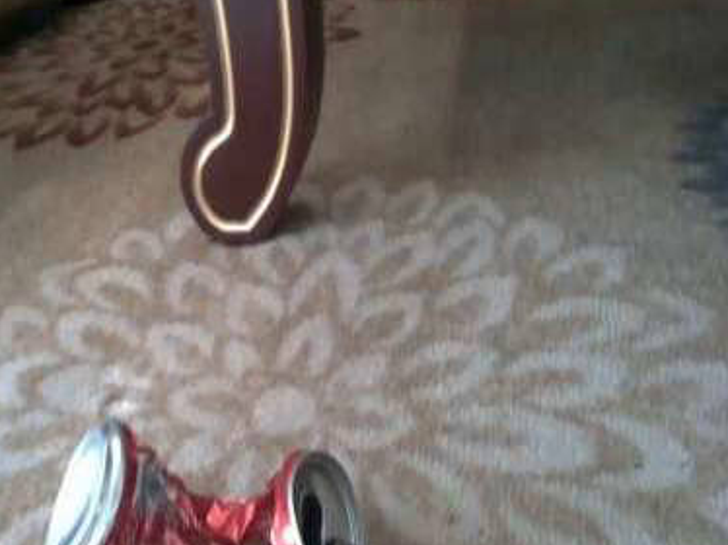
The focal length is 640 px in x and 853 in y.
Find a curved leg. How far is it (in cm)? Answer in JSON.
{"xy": [250, 71], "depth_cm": 38.7}
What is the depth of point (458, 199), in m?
0.443
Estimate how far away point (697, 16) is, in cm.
68.1
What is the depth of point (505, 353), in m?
0.323
